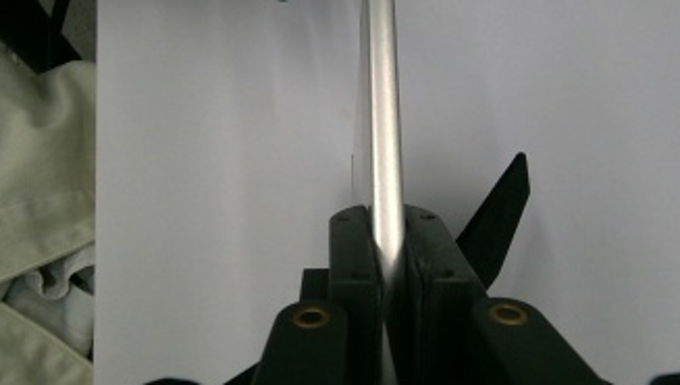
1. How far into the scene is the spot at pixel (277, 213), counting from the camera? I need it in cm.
27.4 cm
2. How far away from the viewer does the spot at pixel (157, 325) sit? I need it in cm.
26.5 cm
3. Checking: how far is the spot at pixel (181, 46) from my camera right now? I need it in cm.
31.2 cm
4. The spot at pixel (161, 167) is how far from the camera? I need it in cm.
29.1 cm
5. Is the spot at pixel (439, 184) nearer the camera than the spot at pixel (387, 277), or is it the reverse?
the spot at pixel (387, 277)
